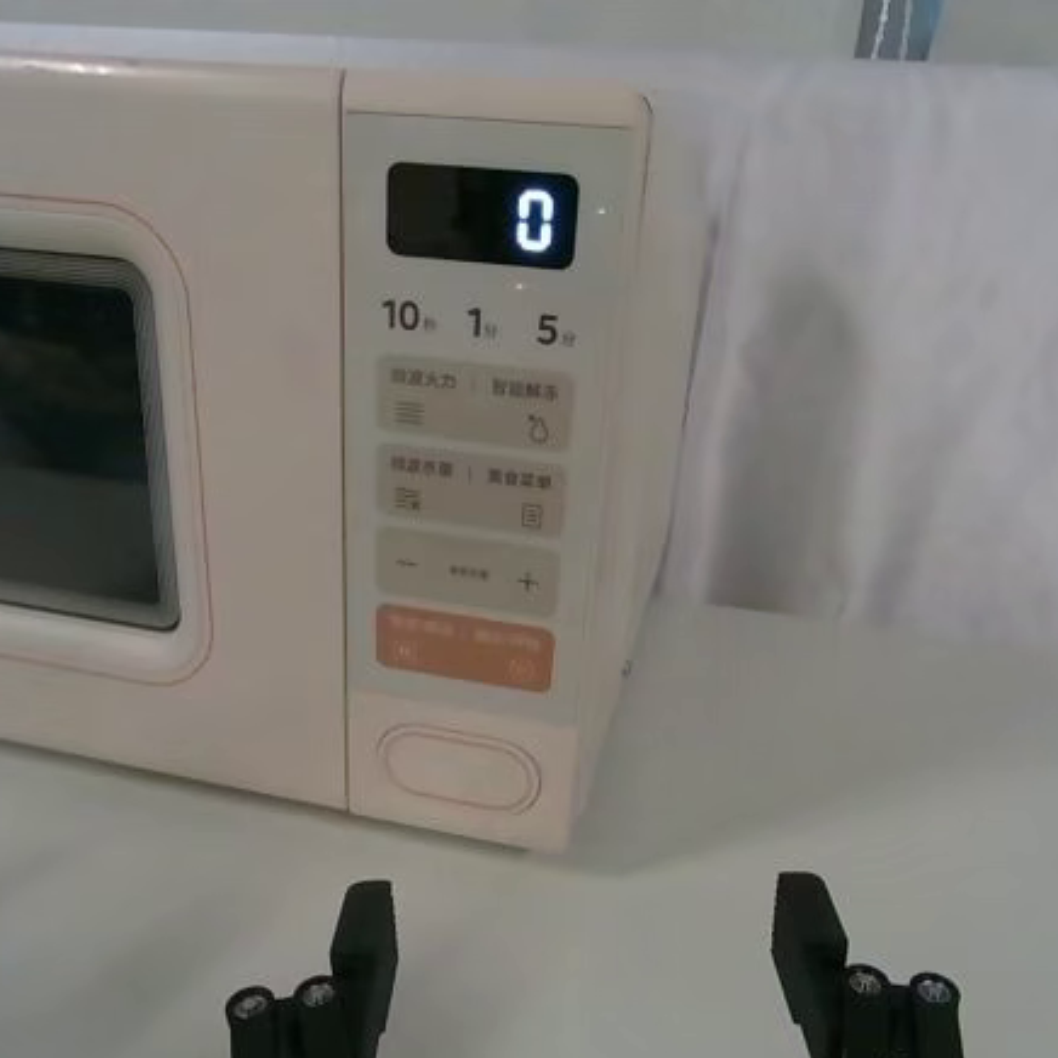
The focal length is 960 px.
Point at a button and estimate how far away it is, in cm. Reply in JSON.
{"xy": [462, 770], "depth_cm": 32.5}
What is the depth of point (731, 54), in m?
0.550
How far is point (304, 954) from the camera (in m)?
0.300
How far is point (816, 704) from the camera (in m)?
0.466
